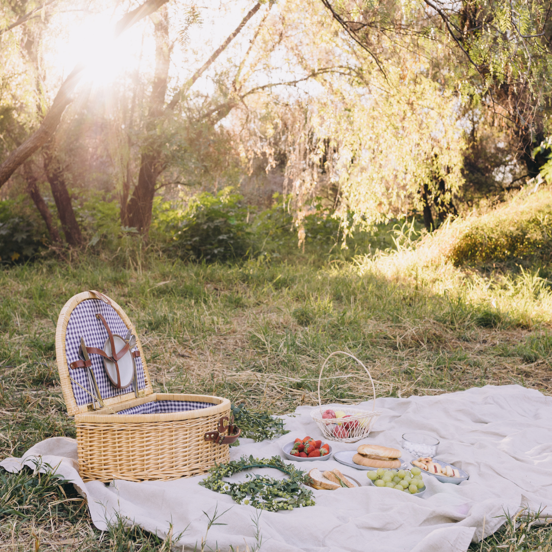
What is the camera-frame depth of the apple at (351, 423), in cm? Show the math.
Edges: (343, 423), (359, 423)
Actual span across the view ≈ 8.4 cm
Span in the image = 359 - 343 = 16 px
Focal length ≈ 500 px
Distance from the camera = focal length * actual span / span in the image = 500 * 8.4 / 16 = 262.5 cm
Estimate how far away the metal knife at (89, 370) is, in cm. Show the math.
Edges: (81, 337), (100, 407)
Actual span across the view ≈ 33.0 cm
Span in the image = sqrt((100 - 81)^2 + (407 - 337)^2) = 73 px
Distance from the camera = focal length * actual span / span in the image = 500 * 33.0 / 73 = 226.0 cm
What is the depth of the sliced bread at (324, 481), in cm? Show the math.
Edges: (309, 471), (336, 488)
Actual span across the view ≈ 13.5 cm
Span in the image = sqrt((336 - 309)^2 + (488 - 471)^2) = 32 px
Distance from the camera = focal length * actual span / span in the image = 500 * 13.5 / 32 = 210.9 cm
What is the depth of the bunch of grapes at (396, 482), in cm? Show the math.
Edges: (367, 477), (421, 475)
Actual span across the view ≈ 22.9 cm
Span in the image = sqrt((421 - 367)^2 + (477 - 475)^2) = 54 px
Distance from the camera = focal length * actual span / span in the image = 500 * 22.9 / 54 = 212.0 cm
